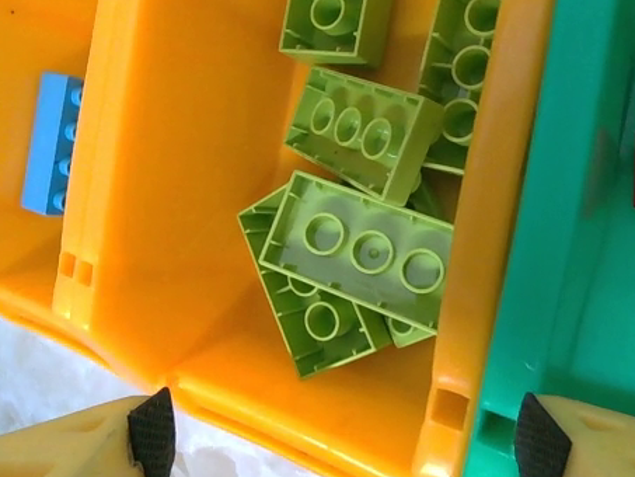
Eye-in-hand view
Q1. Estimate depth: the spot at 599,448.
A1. Around 7.0 centimetres

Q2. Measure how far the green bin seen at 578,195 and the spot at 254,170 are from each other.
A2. Around 13.0 centimetres

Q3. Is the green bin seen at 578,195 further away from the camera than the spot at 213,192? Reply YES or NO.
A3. NO

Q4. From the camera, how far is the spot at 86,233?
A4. Around 16.8 centimetres

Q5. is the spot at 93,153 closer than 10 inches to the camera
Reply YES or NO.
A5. YES

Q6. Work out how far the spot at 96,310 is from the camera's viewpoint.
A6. Around 16.7 centimetres

